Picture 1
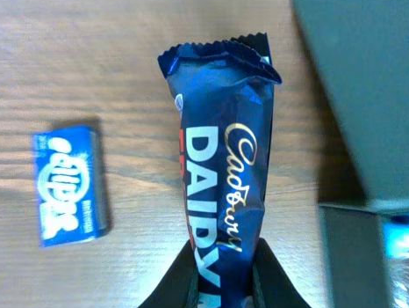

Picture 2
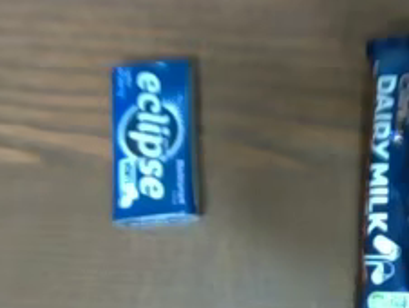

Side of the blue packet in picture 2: right.
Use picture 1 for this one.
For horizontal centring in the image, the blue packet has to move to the right.
